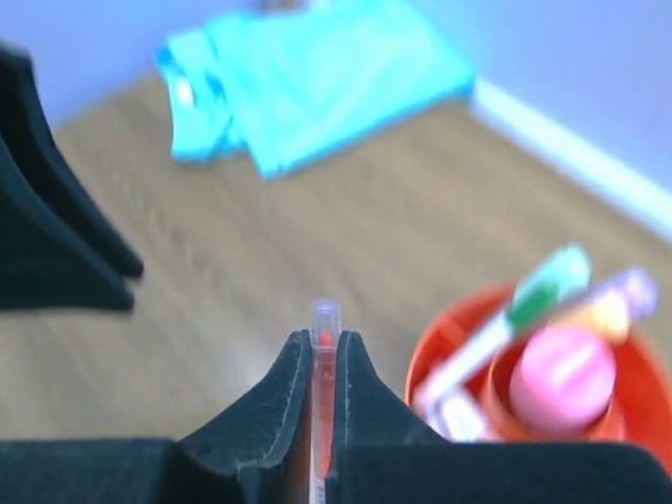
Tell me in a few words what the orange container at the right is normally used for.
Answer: Holding pens and small items
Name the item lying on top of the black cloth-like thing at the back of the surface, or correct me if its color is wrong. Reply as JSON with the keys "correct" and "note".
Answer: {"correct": false, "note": "The cloth-like thing at the back is bright turquoise, not black."}
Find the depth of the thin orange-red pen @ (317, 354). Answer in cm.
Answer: 12 centimetres
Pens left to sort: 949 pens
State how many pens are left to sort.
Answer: There are 949 pens left to sort.
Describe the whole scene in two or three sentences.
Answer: A dark gripper holds a slim, see-through stick with a red-orange core above a brown wood-like surface. An orange container with several colorful items in it is on the right, and a crumpled bright turquoise cloth-like item lies toward the back. Another dark, pointed shape reaches in from the left edge.
